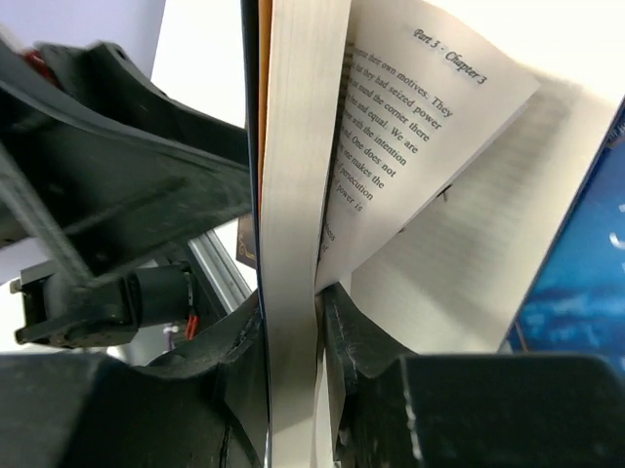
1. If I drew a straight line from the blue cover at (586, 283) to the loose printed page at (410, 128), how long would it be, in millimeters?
About 84 mm.
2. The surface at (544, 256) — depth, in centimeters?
About 14.3 cm.
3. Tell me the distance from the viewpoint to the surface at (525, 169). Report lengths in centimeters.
About 14.6 cm.
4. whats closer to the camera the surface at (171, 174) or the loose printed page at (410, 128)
The loose printed page at (410, 128).
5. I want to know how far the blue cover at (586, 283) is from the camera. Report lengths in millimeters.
About 133 mm.
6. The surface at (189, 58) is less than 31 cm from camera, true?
Nope.
